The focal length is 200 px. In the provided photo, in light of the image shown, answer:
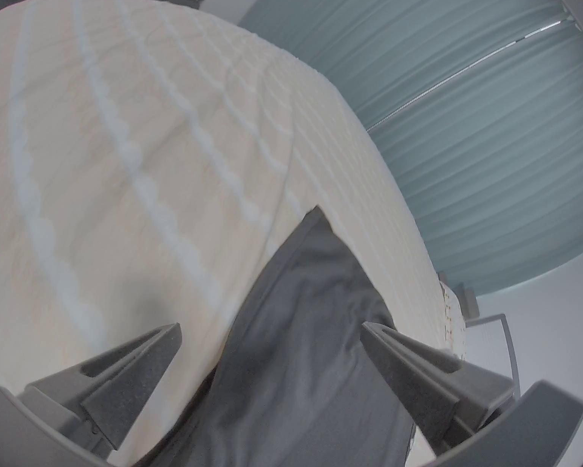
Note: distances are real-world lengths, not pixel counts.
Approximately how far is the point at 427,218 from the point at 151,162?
5.613 ft

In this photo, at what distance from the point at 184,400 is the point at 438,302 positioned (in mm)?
1252

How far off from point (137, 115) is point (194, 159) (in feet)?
0.211

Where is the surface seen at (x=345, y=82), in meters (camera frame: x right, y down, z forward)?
(0.433, -1.121, 1.237)

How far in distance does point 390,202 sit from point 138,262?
2.548 ft

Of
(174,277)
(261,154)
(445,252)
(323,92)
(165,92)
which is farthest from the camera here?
(445,252)

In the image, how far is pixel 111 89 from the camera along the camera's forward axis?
0.101 m

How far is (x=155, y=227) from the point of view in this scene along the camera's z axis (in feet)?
0.365

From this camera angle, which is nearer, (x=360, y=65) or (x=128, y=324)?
(x=128, y=324)

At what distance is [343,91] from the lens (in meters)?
1.272

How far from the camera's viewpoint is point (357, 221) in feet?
1.184

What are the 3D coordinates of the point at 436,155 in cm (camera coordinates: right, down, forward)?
(103.6, -53.7, 116.5)

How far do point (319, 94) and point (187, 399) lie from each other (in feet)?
2.621

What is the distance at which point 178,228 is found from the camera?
123 millimetres

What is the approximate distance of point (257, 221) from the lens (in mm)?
175

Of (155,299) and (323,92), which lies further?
(323,92)

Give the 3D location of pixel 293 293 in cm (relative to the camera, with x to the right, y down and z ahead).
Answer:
(0.3, 5.6, 18.0)

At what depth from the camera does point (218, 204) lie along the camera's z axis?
152 millimetres

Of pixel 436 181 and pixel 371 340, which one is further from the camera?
pixel 436 181

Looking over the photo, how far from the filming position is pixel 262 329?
0.141m

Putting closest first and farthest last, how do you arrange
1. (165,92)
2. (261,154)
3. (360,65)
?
1. (165,92)
2. (261,154)
3. (360,65)

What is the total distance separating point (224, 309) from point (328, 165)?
314 mm

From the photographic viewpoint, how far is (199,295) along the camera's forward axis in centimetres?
11.9
